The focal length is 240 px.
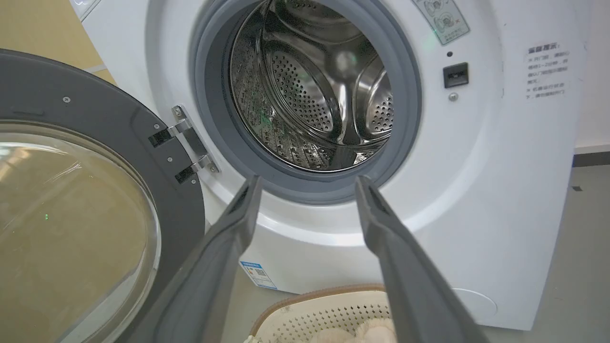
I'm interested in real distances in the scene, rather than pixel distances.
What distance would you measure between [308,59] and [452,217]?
54.2 cm

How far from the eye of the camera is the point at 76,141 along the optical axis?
0.315m

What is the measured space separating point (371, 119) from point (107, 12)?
0.609 meters

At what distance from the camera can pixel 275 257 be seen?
53.9 centimetres

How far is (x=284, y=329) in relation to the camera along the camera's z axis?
0.459 metres

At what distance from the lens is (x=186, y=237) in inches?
16.91

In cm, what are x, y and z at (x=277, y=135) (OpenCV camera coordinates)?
(-7.5, -10.4, 69.3)

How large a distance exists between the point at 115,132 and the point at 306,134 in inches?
19.97

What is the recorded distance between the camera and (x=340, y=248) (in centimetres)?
42.6

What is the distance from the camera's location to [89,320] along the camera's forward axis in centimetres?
33.7

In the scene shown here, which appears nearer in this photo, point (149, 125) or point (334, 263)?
point (149, 125)

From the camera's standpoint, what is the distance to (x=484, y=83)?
22.5cm

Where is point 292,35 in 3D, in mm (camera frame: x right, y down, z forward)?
(-29, -368, 633)

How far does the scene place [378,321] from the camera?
0.398 m

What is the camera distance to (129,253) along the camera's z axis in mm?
363

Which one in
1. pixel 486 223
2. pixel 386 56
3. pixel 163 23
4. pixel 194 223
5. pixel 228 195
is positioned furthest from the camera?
pixel 228 195

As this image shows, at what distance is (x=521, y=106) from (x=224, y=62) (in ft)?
1.272

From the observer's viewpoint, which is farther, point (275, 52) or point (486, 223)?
point (275, 52)

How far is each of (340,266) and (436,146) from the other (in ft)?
0.963

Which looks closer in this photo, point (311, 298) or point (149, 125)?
point (149, 125)

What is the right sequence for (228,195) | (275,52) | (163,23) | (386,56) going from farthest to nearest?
(275,52) > (228,195) > (163,23) > (386,56)

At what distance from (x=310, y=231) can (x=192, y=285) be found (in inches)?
16.13

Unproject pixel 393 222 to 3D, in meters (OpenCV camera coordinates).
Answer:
(0.033, 0.019, 0.084)
